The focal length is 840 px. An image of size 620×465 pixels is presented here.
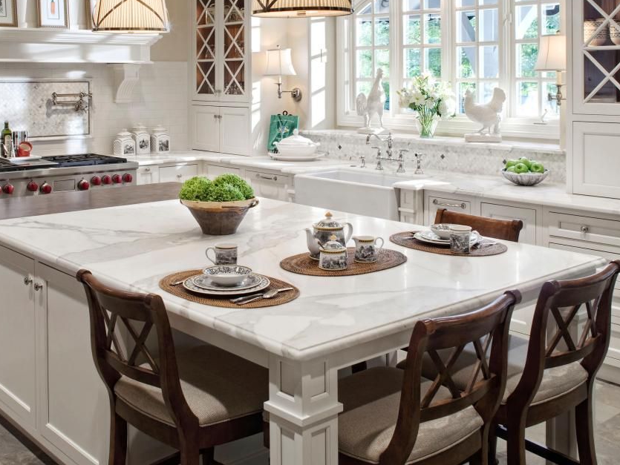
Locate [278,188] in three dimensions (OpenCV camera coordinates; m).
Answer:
(-0.22, -0.32, 6.01)

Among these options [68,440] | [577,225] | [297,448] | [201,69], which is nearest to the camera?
[297,448]

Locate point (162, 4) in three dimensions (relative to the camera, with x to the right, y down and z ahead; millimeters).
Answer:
(-630, -977, 3546)

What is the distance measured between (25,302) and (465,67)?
11.8ft

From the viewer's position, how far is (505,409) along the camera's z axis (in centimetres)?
249

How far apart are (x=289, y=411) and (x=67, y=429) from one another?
1367 mm

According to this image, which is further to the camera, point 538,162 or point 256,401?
point 538,162

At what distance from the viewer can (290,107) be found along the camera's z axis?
681cm

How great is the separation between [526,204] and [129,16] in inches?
89.0

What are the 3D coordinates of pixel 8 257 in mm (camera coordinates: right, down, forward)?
(-1222, 102, 3400)

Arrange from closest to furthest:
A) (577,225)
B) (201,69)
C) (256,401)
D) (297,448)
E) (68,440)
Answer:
(297,448), (256,401), (68,440), (577,225), (201,69)

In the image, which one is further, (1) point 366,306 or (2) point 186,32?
(2) point 186,32

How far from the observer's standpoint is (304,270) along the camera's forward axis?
108 inches

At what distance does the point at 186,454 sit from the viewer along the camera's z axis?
2.31m

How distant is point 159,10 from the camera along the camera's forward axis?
351 centimetres

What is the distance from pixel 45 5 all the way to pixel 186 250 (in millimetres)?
3498

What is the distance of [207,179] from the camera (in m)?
3.41

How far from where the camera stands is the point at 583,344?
8.36ft

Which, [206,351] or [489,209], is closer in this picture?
[206,351]

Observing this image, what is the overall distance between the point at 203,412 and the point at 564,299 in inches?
41.7

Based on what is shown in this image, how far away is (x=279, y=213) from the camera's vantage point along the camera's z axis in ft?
12.8

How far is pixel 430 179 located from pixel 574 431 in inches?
98.5

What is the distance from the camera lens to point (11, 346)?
348 cm
